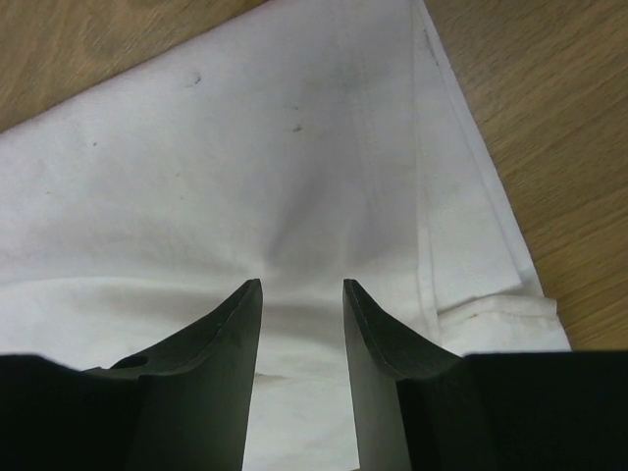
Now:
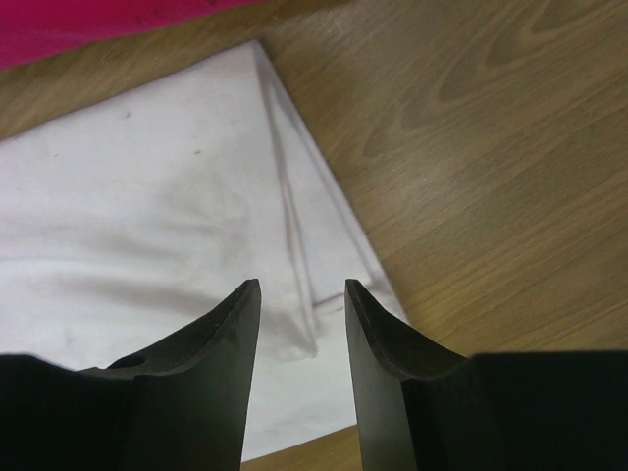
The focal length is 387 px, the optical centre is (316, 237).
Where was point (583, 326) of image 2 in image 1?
out of view
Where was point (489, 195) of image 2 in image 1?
out of view
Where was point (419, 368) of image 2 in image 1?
on the gripper
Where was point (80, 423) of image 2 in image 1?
on the gripper
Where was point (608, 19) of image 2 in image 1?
out of view
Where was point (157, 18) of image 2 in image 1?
out of view
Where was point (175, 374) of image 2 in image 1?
on the gripper
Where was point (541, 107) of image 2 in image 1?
out of view
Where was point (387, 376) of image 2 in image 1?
on the gripper
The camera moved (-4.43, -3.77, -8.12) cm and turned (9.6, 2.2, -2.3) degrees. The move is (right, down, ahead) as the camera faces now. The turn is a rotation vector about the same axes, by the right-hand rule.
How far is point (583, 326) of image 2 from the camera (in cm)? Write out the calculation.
Same point in image 1: out of view, so can't triangulate
Estimated depth ≈ 23.9 cm
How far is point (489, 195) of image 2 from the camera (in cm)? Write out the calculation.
Same point in image 1: out of view, so can't triangulate
Estimated depth ≈ 20.6 cm
